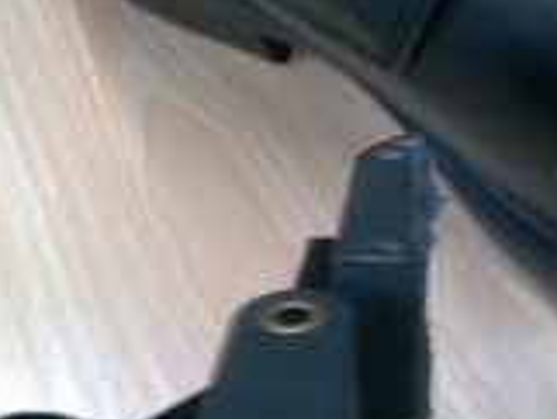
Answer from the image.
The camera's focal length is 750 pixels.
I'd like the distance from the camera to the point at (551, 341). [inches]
5.6 inches
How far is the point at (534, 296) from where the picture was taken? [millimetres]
147 millimetres
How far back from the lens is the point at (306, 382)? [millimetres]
64 millimetres
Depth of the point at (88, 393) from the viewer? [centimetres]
17.8 centimetres
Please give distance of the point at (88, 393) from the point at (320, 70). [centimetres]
9.2 centimetres
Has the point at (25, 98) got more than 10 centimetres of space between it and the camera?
yes
